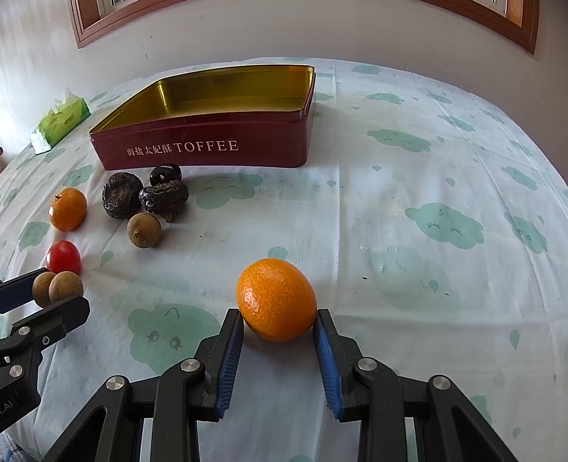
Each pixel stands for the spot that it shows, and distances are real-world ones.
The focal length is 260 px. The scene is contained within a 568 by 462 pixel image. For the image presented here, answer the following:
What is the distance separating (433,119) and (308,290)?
335mm

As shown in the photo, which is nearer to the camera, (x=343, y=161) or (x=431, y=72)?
(x=343, y=161)

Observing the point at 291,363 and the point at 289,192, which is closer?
the point at 291,363

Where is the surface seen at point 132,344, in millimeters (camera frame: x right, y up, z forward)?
(-87, -63, 116)

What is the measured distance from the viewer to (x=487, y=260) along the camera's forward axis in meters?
0.145

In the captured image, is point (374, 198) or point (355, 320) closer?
point (355, 320)

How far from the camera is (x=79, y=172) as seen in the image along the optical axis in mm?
246

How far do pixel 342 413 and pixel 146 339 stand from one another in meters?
0.112

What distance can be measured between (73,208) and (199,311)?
160mm

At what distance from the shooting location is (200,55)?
61.3 centimetres

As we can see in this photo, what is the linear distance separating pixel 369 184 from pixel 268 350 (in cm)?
14.7

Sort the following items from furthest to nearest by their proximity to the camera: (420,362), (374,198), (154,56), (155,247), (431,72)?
1. (154,56)
2. (431,72)
3. (374,198)
4. (155,247)
5. (420,362)

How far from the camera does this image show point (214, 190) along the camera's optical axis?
0.195 m

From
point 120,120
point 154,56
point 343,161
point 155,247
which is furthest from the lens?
point 154,56

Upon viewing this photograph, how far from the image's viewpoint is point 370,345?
11.5cm

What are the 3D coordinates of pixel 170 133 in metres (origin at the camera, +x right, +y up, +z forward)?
(-0.098, 0.087, 0.195)

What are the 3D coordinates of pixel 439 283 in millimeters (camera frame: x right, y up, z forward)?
(98, -31, 136)

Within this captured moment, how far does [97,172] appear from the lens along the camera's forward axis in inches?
9.20

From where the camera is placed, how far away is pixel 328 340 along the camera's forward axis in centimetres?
9.1

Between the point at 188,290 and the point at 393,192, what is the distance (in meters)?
0.165

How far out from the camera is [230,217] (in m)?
0.175

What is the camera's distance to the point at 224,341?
0.089 metres

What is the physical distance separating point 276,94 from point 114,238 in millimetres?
275
